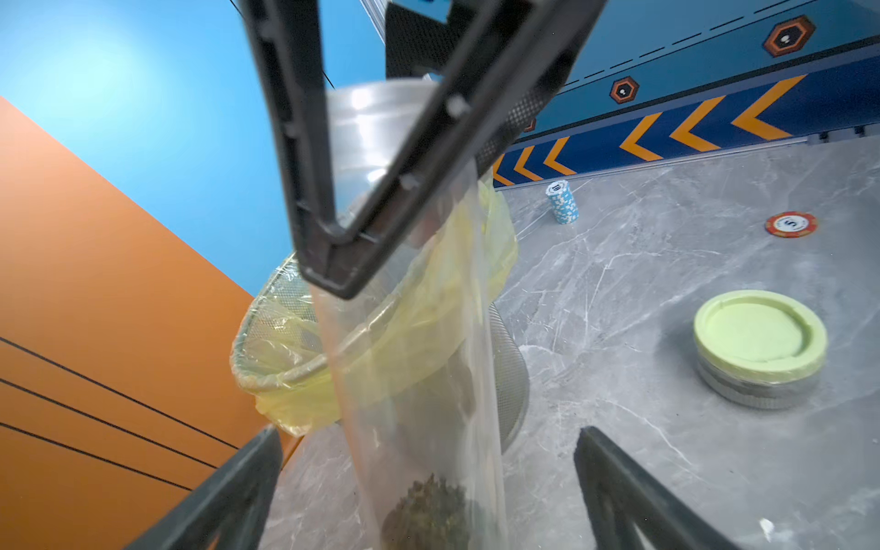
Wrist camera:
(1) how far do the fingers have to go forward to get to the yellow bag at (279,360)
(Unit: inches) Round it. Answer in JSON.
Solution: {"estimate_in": 7}
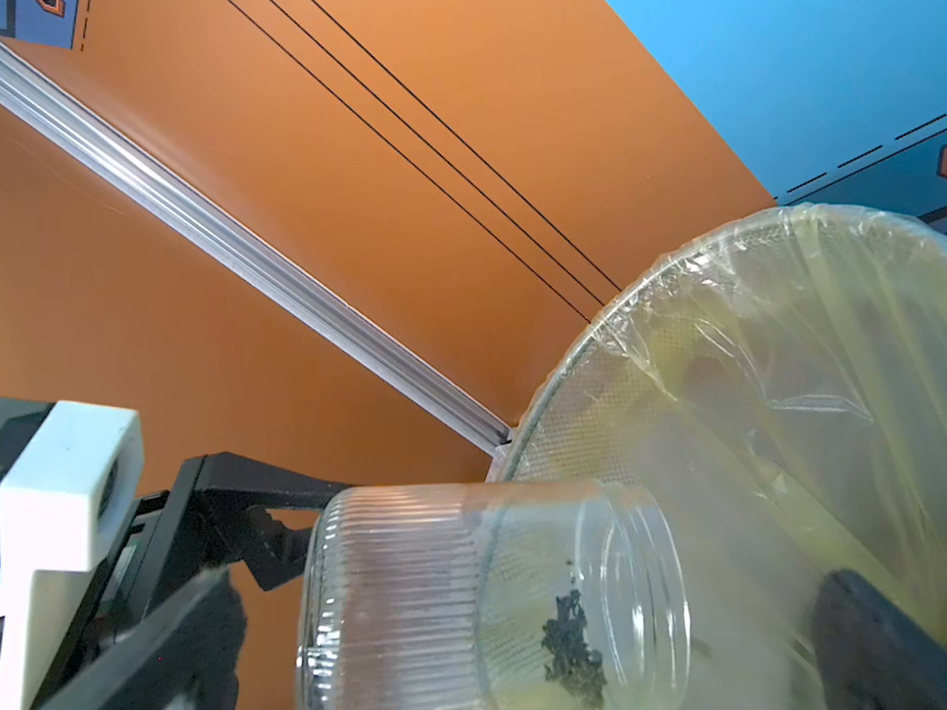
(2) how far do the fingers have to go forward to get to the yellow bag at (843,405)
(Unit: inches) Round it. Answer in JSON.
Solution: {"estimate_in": 8}
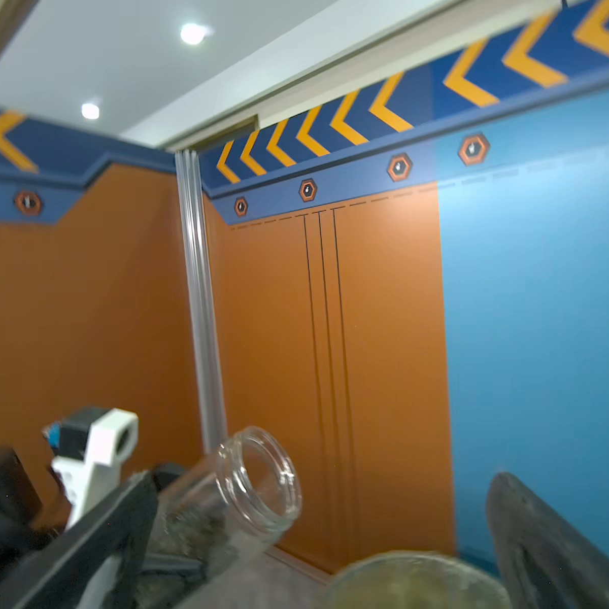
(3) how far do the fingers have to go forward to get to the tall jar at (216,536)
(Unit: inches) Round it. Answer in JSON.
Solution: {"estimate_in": 4}
